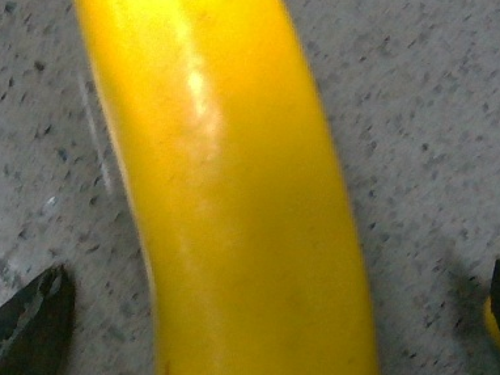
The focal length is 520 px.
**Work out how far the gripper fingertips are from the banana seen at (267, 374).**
0.026 metres

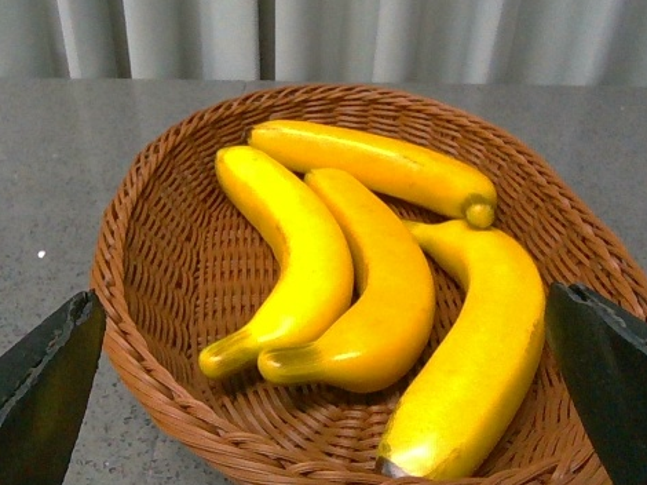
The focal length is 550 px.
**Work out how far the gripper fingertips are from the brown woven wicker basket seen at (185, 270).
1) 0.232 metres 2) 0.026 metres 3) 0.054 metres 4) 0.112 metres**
1) 0.232 metres

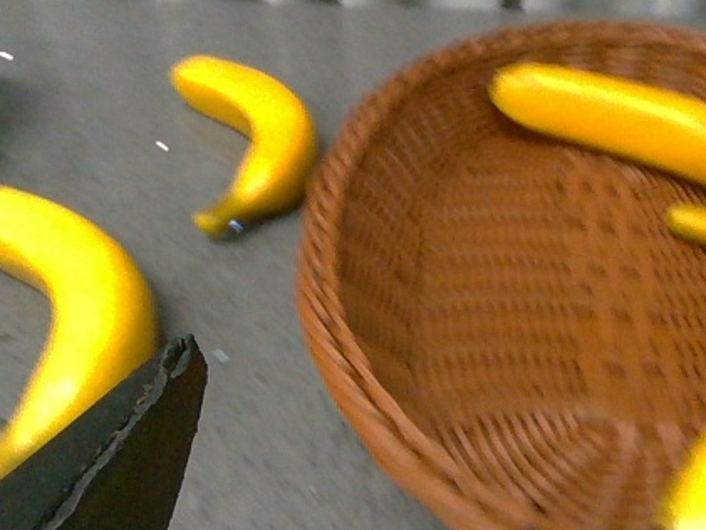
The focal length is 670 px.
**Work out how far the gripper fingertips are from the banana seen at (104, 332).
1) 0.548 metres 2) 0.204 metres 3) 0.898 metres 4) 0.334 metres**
2) 0.204 metres

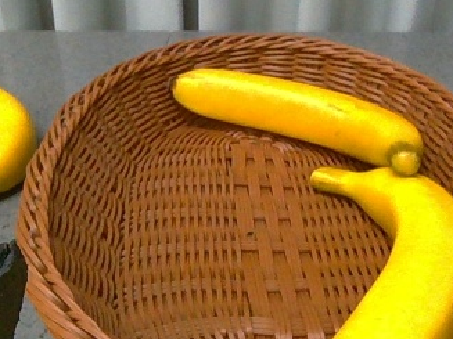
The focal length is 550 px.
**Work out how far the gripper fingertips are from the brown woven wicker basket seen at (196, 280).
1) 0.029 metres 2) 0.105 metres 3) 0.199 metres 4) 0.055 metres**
3) 0.199 metres

